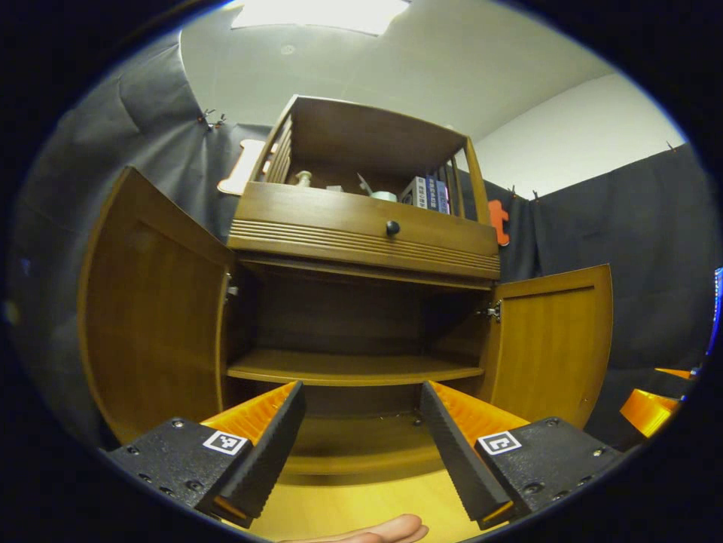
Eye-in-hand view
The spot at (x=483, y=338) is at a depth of forty-one centimetres.
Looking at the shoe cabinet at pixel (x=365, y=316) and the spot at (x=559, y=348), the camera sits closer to the spot at (x=559, y=348).
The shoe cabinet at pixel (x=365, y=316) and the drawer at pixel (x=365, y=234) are thirty-five centimetres apart.
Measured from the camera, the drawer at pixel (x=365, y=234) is thirty-six centimetres away.
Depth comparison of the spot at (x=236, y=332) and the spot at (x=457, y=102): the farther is the spot at (x=457, y=102).
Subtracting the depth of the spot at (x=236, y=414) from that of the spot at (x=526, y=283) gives twenty-four centimetres.
